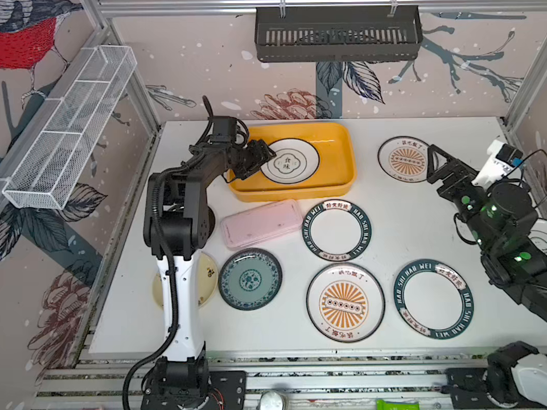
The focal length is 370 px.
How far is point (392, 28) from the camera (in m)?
0.956
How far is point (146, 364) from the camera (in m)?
0.661
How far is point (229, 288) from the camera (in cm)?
87.8
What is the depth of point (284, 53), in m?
0.928
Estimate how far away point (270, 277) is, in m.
0.894
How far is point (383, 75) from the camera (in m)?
1.149
